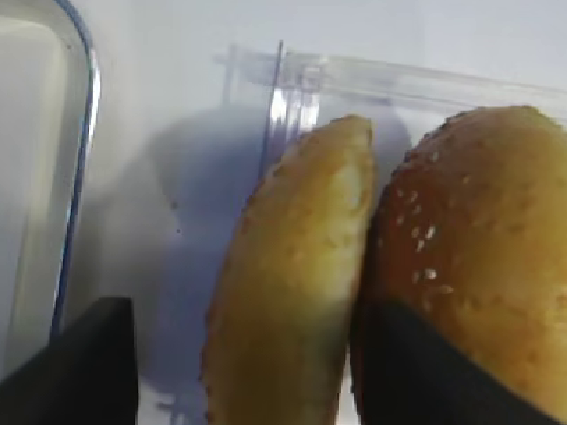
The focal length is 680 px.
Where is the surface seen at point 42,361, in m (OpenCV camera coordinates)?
(-0.033, 0.020, 0.092)

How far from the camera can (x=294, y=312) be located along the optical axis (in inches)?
4.93

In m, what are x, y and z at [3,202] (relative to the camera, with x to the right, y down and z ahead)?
(-0.089, -0.003, 0.215)

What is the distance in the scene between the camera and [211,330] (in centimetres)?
13.8

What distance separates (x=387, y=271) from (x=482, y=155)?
0.101 ft

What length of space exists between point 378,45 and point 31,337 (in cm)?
14.5

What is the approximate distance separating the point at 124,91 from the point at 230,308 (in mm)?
109

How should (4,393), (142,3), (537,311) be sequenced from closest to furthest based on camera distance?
(4,393) < (537,311) < (142,3)

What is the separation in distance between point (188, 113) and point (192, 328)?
2.75 inches

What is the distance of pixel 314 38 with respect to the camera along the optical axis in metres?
0.215

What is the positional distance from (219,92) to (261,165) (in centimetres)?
2.7

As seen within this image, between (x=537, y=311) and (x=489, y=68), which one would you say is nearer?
(x=537, y=311)

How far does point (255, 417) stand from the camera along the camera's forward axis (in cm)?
12.9

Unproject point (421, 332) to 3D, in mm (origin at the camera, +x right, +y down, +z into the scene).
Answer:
(21, 18, 104)

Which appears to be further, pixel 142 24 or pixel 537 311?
pixel 142 24

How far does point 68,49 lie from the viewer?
21.2 cm

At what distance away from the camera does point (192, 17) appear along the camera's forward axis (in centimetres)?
21.3

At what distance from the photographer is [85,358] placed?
0.093 m

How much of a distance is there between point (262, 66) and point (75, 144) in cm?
6.5

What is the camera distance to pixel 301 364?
0.125 metres

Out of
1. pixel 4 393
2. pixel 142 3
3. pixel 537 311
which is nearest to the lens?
pixel 4 393

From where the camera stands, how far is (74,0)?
21.2 centimetres

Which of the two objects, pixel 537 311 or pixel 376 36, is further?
pixel 376 36
